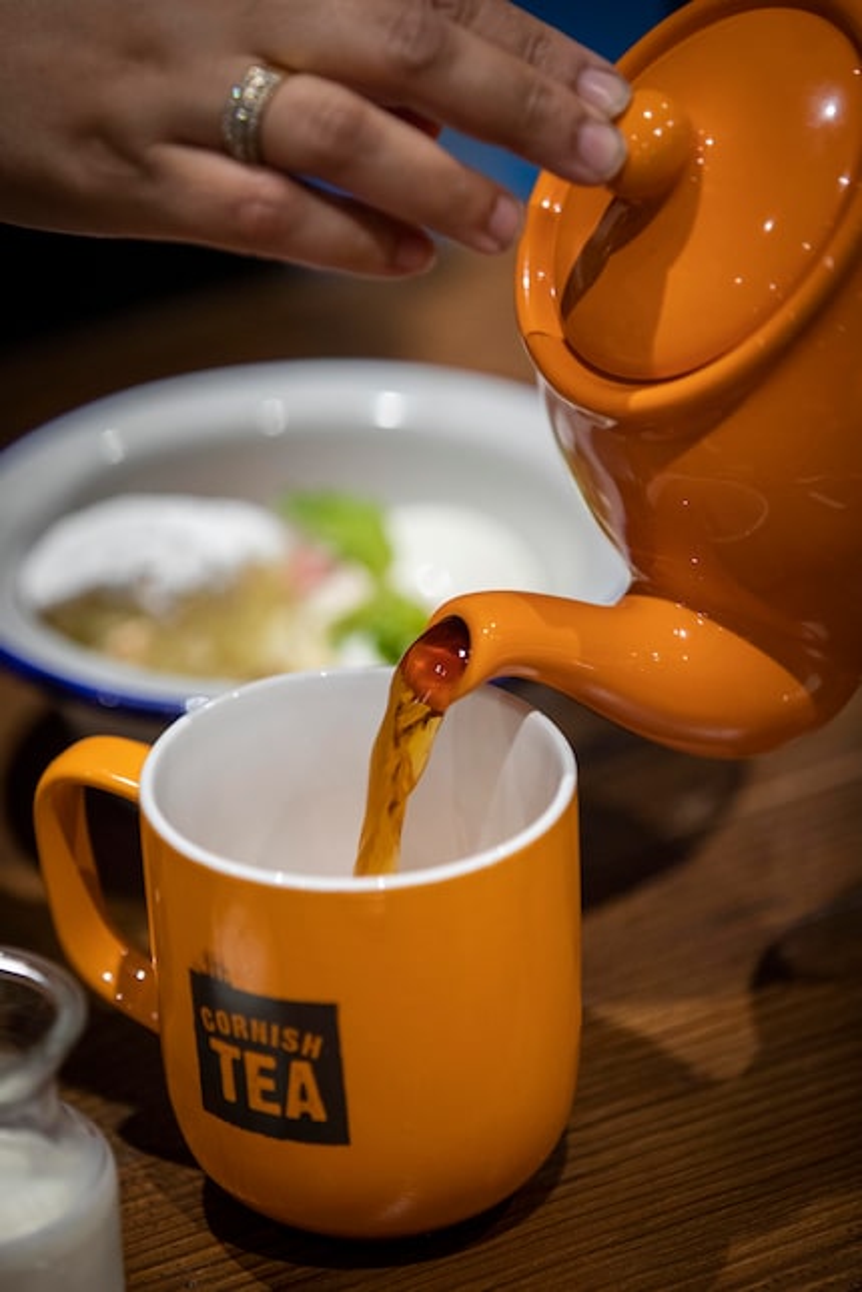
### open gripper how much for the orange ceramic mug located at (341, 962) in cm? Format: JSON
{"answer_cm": 8.8}

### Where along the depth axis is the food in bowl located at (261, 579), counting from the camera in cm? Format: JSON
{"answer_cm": 72.8}

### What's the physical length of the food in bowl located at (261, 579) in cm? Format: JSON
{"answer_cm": 13.9}

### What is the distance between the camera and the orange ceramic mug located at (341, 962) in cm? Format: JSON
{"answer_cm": 46.0}

